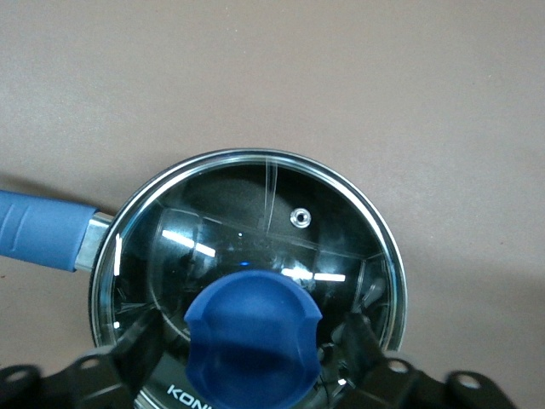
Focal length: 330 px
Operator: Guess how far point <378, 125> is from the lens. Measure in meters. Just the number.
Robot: 0.273
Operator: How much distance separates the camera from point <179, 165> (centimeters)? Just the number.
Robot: 17.3
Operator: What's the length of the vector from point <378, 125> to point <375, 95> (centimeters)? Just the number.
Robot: 2.5
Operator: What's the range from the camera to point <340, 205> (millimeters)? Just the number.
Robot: 182
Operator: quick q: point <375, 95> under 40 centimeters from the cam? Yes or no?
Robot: yes
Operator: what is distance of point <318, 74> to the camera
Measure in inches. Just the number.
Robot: 10.5
